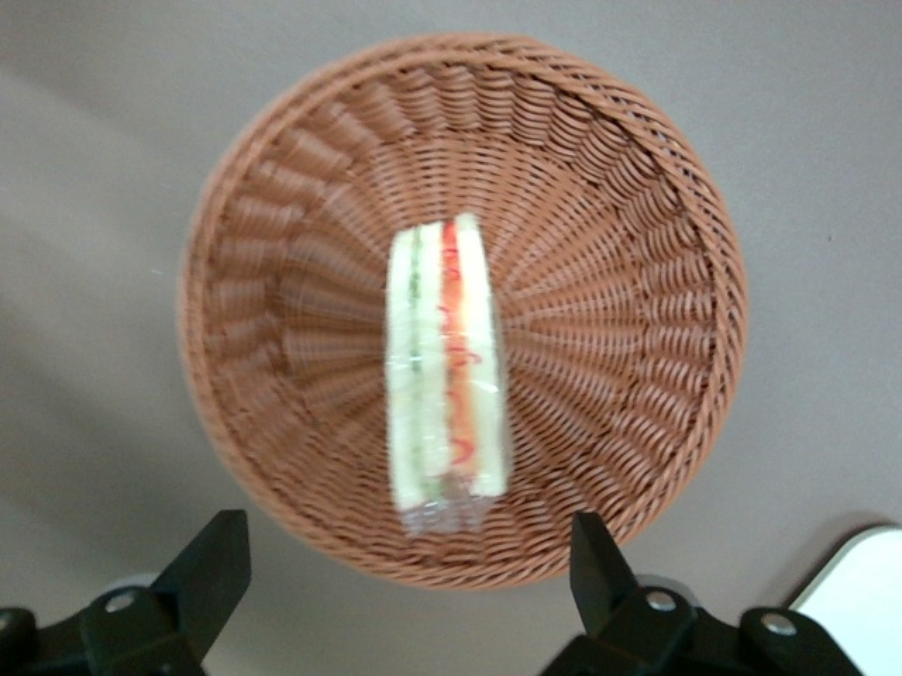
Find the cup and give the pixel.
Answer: I don't see the cup anywhere in the frame.
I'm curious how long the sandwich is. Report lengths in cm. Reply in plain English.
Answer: 15.4 cm end to end.
